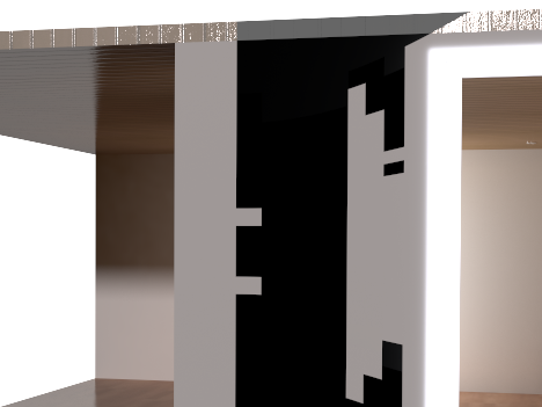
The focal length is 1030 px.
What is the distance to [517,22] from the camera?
509 centimetres

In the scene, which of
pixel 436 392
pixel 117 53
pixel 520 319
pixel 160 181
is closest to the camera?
pixel 436 392

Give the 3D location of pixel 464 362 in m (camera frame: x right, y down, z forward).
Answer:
(2.17, 1.77, 11.34)

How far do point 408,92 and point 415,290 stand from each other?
1002 millimetres

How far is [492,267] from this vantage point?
445 inches

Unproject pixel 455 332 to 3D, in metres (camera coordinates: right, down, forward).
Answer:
(0.93, 0.65, 5.13)

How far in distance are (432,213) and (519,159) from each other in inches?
254

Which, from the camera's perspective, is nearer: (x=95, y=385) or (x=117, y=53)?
(x=117, y=53)

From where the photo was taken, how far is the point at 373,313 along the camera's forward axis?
5214 millimetres

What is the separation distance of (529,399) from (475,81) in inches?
203

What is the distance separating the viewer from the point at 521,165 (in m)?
11.3

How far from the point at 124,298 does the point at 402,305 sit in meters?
7.63

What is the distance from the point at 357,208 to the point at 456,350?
0.88 meters

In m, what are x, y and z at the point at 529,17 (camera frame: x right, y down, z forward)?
(1.28, -0.91, 5.08)

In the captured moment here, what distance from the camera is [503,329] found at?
11.2 m

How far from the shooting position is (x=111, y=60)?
20.0 feet

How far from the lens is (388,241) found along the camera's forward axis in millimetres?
5208

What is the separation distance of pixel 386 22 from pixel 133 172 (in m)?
7.52

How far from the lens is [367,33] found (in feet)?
17.3

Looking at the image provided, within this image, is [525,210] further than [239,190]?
Yes

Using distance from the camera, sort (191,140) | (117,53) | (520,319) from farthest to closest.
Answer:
(520,319) > (117,53) > (191,140)

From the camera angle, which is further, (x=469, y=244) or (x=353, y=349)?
(x=469, y=244)

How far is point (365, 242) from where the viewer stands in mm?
5240
